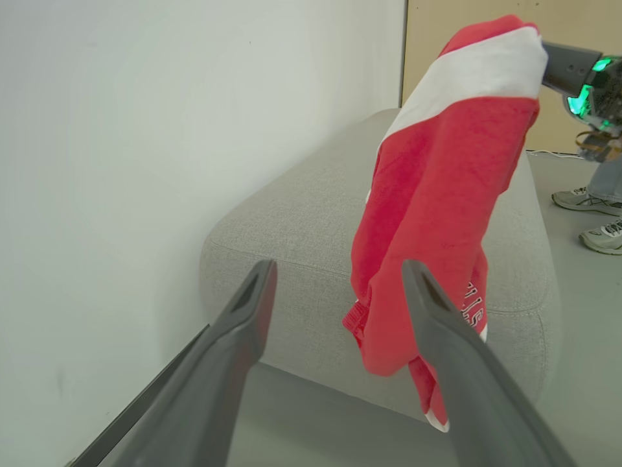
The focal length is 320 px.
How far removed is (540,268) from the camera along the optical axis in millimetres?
376

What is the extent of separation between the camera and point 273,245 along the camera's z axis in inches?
18.50

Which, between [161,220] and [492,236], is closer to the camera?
[492,236]

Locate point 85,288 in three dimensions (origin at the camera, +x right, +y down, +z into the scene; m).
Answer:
(-0.327, 0.081, 0.488)

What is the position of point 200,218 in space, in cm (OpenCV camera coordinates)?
(-21.9, -2.9, 65.3)

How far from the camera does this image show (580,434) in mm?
490

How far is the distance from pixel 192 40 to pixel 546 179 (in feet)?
4.755

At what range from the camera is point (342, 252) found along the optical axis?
0.428 m

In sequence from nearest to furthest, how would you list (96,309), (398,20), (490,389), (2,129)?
(490,389), (2,129), (96,309), (398,20)

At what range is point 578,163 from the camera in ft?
4.547

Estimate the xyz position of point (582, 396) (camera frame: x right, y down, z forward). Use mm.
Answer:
(516, 314, 540)

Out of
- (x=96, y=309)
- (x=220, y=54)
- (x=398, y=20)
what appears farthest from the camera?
(x=398, y=20)

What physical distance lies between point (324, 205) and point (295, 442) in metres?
0.410

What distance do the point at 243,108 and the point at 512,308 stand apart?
0.611m

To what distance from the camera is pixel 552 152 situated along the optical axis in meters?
1.484

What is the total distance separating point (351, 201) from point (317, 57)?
0.567 meters

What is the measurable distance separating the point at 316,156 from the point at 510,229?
439 millimetres

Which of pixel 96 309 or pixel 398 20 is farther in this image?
pixel 398 20

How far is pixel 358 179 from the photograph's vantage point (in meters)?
0.566

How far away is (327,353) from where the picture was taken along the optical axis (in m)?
0.459

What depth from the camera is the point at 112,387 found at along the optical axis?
56.5 cm

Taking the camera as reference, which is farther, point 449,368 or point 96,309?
point 96,309

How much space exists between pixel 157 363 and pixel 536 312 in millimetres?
653
